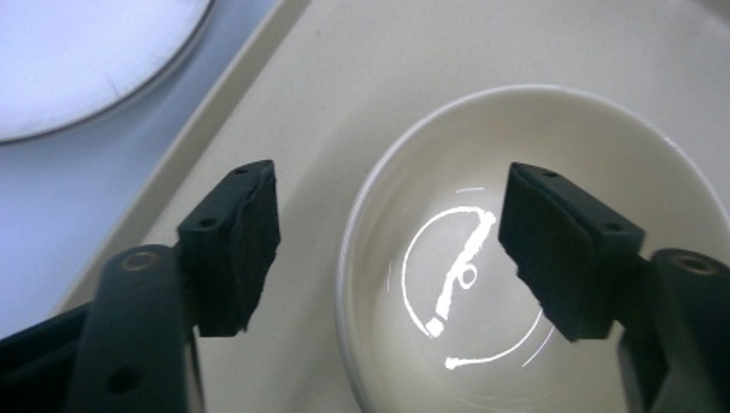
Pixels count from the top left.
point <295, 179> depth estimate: 6.4 in
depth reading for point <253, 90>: 6.5 in
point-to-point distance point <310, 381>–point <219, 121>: 4.5 in
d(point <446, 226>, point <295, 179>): 2.7 in
